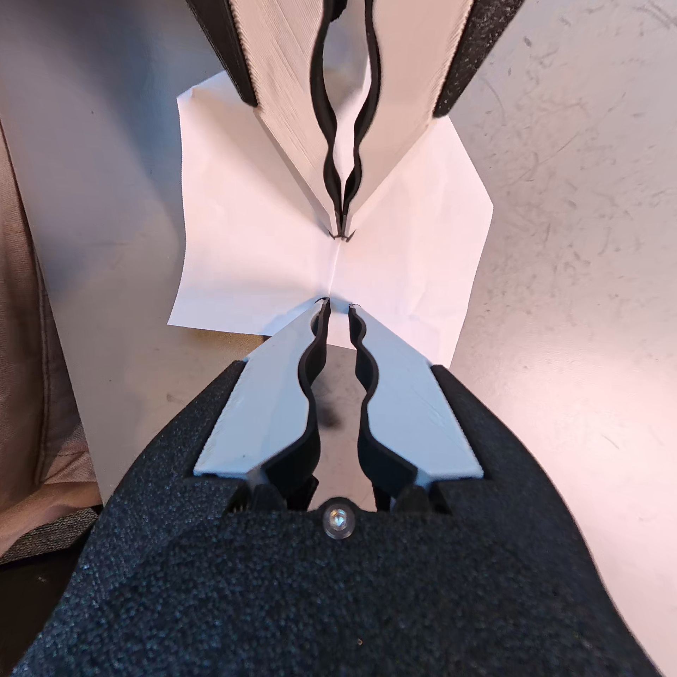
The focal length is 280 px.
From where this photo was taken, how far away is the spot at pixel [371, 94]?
9.1 centimeters
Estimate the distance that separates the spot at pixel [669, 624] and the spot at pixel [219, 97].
40.9 centimeters
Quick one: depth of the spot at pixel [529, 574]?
4.5 centimeters
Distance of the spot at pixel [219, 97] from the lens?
14.1 centimeters
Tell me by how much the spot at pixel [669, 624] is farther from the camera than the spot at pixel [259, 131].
4.0 centimeters
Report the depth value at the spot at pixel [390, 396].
8.3 centimeters
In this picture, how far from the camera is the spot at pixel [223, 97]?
14.1 centimeters
